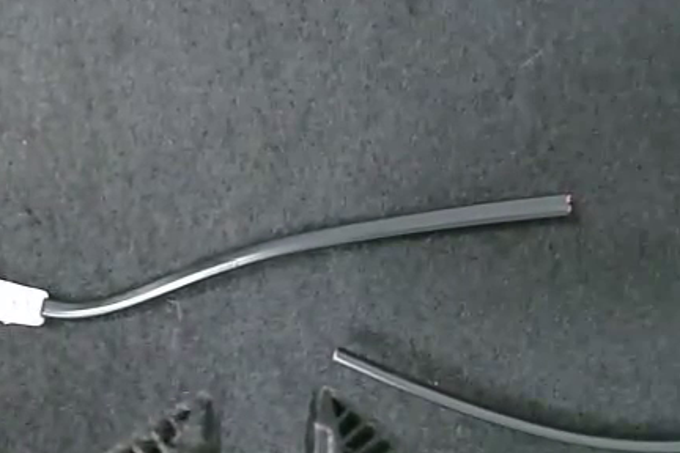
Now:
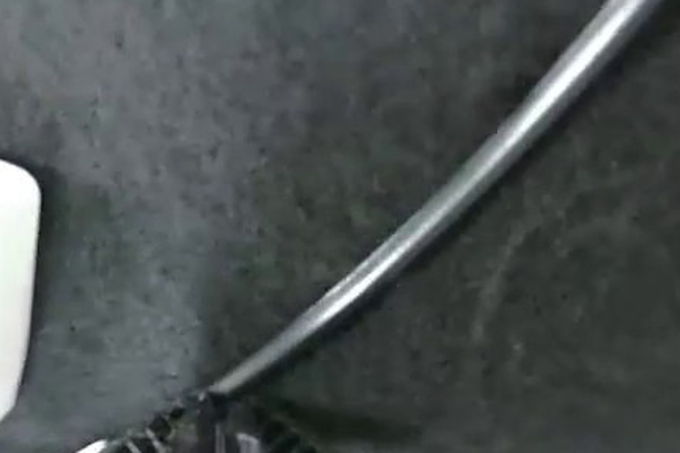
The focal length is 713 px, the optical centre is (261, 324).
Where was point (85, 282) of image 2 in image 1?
out of view
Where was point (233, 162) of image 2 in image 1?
[26, 451]
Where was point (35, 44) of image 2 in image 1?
out of view
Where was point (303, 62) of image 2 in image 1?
[68, 413]
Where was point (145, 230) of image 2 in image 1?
out of view
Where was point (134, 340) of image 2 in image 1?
out of view
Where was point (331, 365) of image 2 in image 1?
out of view
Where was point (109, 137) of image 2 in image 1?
out of view
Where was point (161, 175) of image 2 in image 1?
out of view
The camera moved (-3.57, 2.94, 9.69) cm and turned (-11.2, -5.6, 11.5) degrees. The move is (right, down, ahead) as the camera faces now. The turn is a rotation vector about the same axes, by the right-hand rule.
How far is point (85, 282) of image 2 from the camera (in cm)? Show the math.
Match in image 1: out of view, so can't triangulate
Depth ≈ 12.0 cm
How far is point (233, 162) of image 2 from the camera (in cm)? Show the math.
Match in image 1: (26, 451)
Lens distortion: small
Corrected for the turn = (26, 451) rotated by (11.2, 5.6, -11.5) degrees = (120, 345)
Shift in y = 345 - 162 = 183 px
Pixels from centre = 345 - 324 = 21 px
Depth = (focal length * move down - pixels from centre * move ahead) / shift = (713 * 2.94 - 21 * 9.69) / 183 = (2096.22 - 203.49) / 183 = 1892.73 / 183 = 10.3 cm
